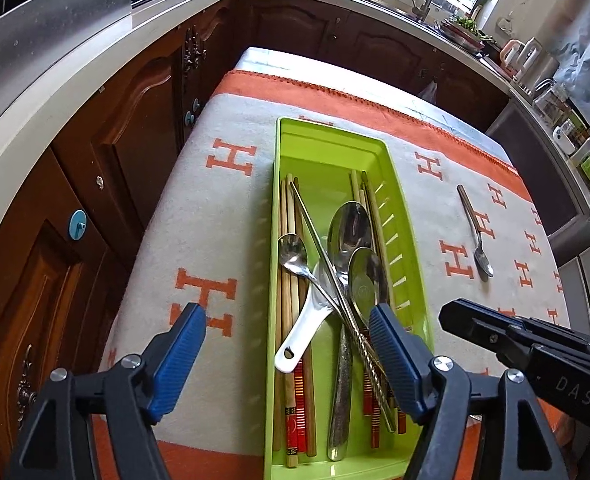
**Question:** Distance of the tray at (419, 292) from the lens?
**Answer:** 18.8 centimetres.

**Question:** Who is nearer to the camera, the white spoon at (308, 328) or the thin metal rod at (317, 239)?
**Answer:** The white spoon.

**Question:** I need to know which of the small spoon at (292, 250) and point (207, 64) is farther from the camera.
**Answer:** Point (207, 64).

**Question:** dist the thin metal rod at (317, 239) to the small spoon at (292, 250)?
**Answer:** 2.5 centimetres.

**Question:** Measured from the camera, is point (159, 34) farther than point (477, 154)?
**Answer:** No.

